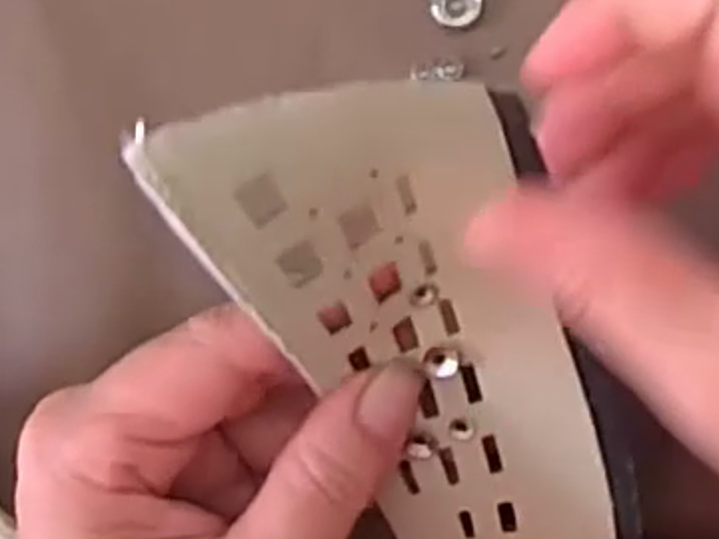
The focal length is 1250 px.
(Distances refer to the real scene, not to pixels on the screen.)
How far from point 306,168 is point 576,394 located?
0.265 feet

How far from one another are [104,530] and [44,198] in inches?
4.02

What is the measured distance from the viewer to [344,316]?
0.251m

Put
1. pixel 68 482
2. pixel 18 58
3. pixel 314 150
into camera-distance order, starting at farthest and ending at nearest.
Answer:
1. pixel 18 58
2. pixel 68 482
3. pixel 314 150

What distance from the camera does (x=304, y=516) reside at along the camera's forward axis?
24.8 cm

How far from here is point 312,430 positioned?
257 millimetres

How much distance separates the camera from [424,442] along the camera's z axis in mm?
271

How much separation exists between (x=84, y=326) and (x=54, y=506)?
72mm

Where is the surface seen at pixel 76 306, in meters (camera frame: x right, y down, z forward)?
(-0.072, 0.009, 0.314)

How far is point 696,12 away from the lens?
211 mm

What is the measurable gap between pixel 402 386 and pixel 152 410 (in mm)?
53

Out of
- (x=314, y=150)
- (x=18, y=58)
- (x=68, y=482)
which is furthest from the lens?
(x=18, y=58)

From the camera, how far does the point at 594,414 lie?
26.7 cm

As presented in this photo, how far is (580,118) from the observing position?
0.251 meters

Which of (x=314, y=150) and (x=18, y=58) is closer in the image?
(x=314, y=150)

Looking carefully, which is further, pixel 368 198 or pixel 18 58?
pixel 18 58

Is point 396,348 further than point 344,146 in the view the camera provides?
Yes

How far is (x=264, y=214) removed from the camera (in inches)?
8.91

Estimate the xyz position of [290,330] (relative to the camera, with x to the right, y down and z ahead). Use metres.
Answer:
(-0.014, 0.012, 0.246)

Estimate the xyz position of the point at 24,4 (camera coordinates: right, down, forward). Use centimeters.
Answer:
(-8.5, -6.7, 31.3)

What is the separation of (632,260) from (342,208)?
53 millimetres

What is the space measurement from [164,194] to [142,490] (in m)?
0.065

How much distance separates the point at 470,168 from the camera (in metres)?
0.239
